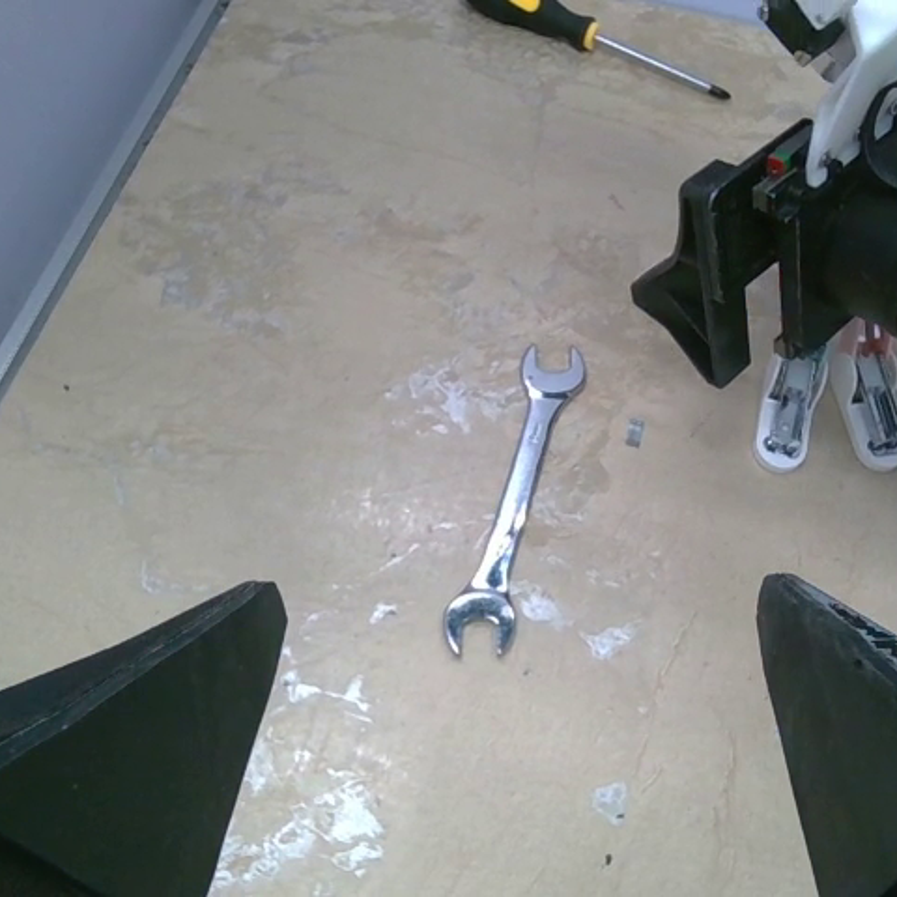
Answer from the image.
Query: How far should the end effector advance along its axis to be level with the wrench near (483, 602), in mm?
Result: around 122 millimetres
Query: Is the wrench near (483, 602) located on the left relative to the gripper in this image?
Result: yes
